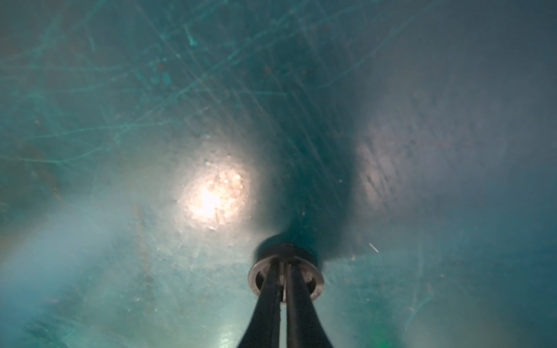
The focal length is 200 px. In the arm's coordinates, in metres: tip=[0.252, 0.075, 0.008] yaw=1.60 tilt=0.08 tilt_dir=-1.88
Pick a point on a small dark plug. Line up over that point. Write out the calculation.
Small dark plug: at (316, 279)
Going straight down, the gripper lands at: (278, 271)
Gap right in the picture: about 0.018 m
Gap up in the picture: about 0.000 m
Picture right, in the arm's axes = (cos(yaw), sin(yaw)) = (cos(1.60), sin(1.60)) = (-0.029, 1.000)
Picture up, in the arm's axes = (-sin(yaw), cos(yaw)) = (-1.000, -0.029)
Move = gap right * picture right + gap up * picture up = 0.018 * (-0.029, 1.000) + 0.000 * (-1.000, -0.029) = (-0.001, 0.018) m
Goal = tip + move = (0.252, 0.075) + (-0.001, 0.018) = (0.251, 0.093) m
Length of the move = sqrt((-0.001)^2 + 0.018^2) = 0.018 m
Lined up already (within 0.02 m)? 0.018 < 0.02, so yes
